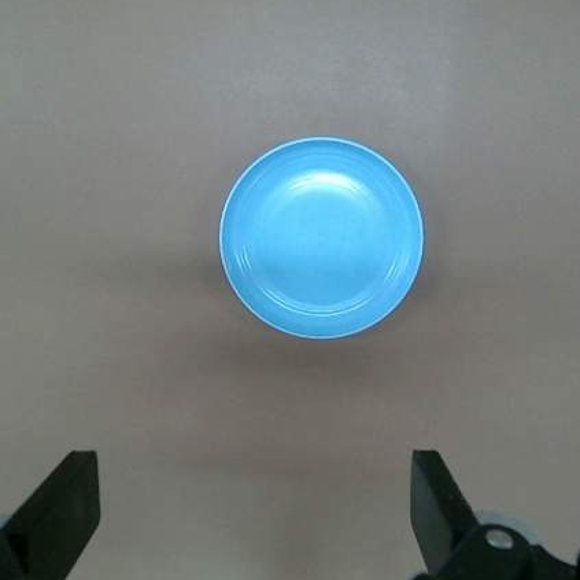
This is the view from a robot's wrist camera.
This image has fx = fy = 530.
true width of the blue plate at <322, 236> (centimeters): 19.7
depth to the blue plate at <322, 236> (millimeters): 533
